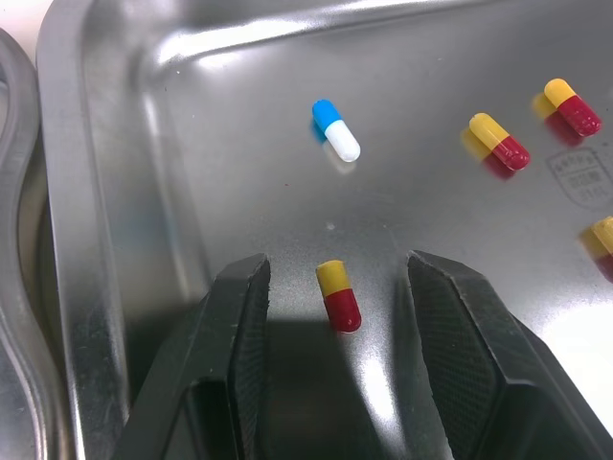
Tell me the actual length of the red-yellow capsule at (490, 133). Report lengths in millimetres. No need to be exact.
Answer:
23mm
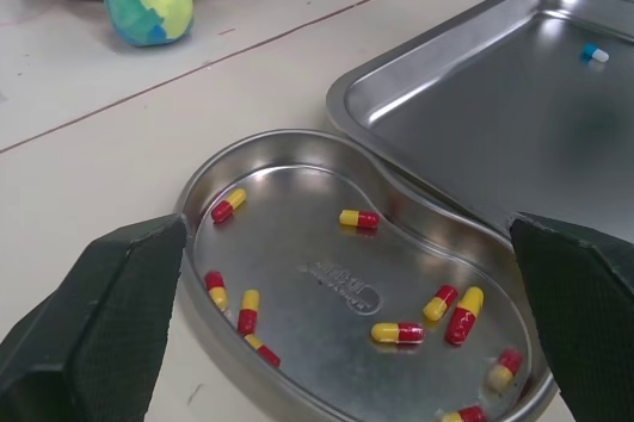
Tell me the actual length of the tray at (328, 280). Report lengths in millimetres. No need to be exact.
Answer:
166mm
